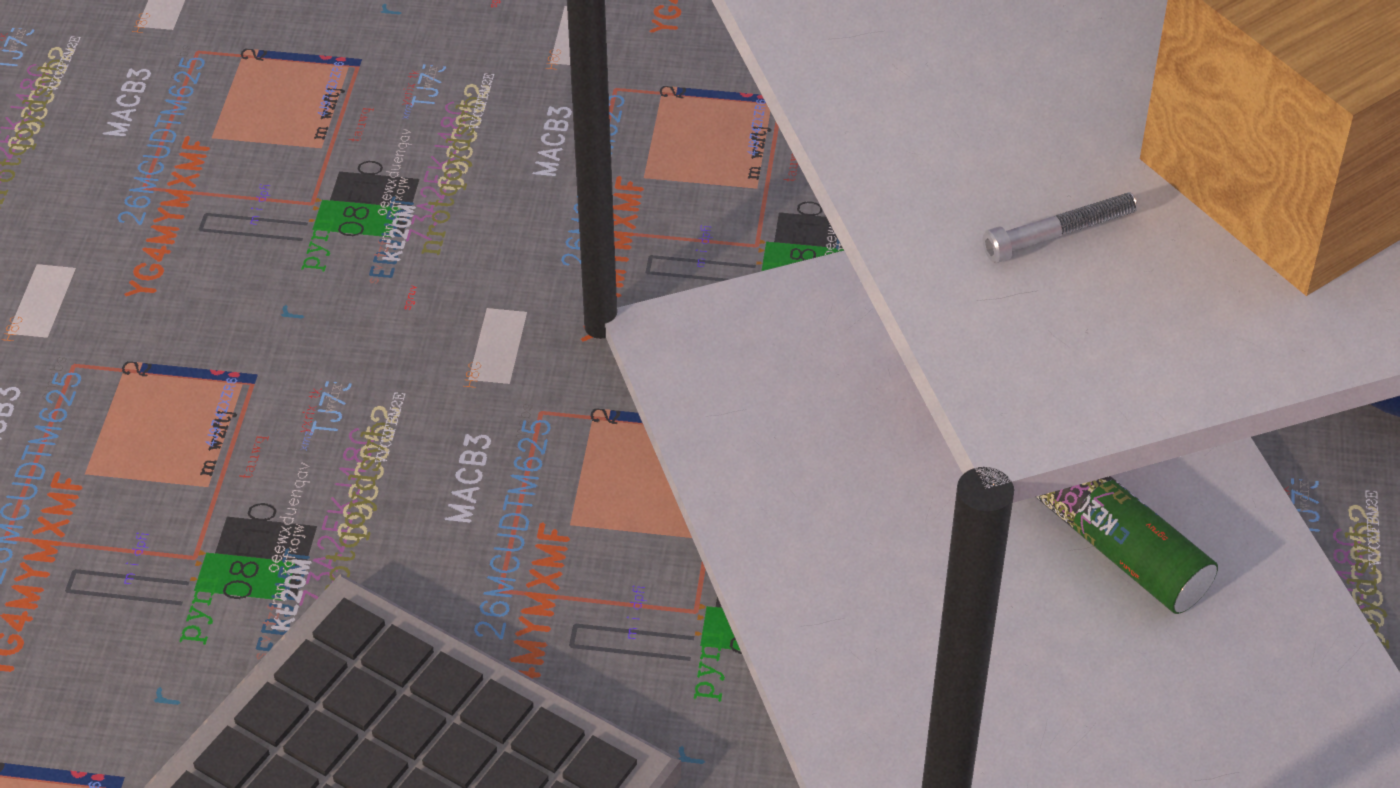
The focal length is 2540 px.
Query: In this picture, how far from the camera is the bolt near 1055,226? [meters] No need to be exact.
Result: 0.57 meters
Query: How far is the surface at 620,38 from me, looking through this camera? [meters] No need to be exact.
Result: 1.00 meters
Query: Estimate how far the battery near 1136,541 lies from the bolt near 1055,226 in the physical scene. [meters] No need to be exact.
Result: 0.25 meters
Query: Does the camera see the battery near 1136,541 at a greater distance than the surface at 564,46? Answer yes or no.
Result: No
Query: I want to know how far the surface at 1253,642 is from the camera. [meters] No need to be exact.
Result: 0.80 meters
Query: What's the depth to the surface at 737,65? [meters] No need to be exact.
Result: 0.99 meters
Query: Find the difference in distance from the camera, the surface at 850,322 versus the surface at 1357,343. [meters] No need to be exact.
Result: 0.34 meters
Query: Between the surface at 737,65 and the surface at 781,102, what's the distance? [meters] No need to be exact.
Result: 0.39 meters
